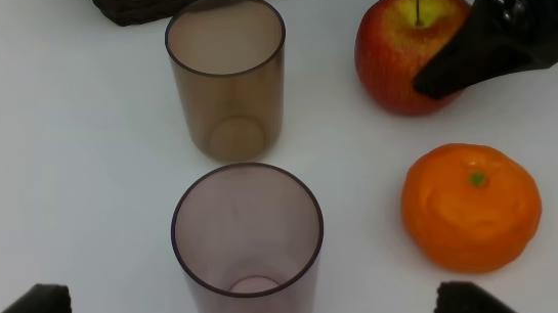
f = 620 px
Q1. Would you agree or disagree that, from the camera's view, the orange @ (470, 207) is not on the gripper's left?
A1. agree

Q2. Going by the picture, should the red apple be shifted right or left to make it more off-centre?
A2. right

